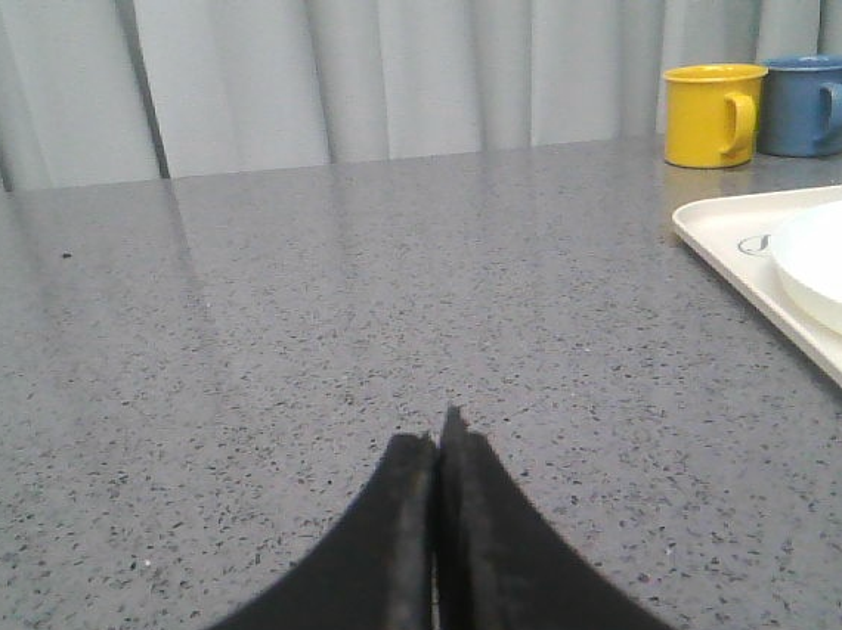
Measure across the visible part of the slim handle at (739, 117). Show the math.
Actual span ≈ 4.1 cm
Endpoints: (737, 149), (741, 93)
Span in pixels = sqrt((741 - 737)^2 + (149 - 93)^2) = 56 px
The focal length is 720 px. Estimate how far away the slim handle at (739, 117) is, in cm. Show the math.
Depth = focal length * actual span / span in pixels = 720 * 4.1 / 56 = 52.7 cm
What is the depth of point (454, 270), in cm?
42.3
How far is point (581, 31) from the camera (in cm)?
65.8
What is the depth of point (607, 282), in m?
0.389
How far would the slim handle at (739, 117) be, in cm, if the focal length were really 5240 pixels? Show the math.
Depth = focal length * actual span / span in pixels = 5240 * 4.1 / 56 = 383.6 cm
